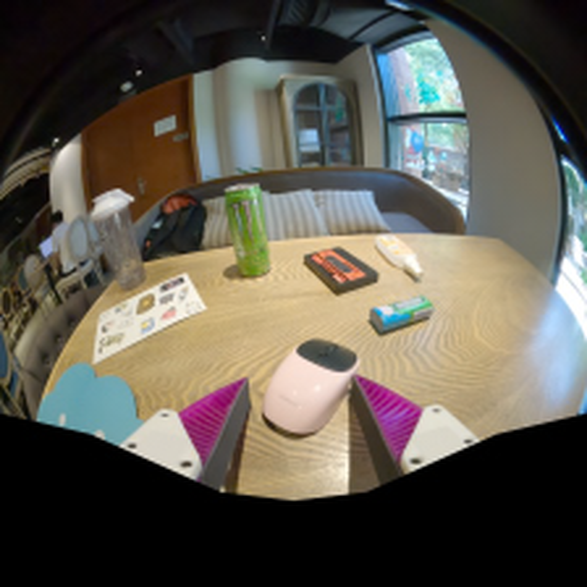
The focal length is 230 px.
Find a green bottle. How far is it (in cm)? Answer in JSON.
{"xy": [245, 213], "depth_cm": 32.9}
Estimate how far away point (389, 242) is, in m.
0.430
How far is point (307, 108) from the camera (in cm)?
188.8
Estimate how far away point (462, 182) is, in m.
1.099
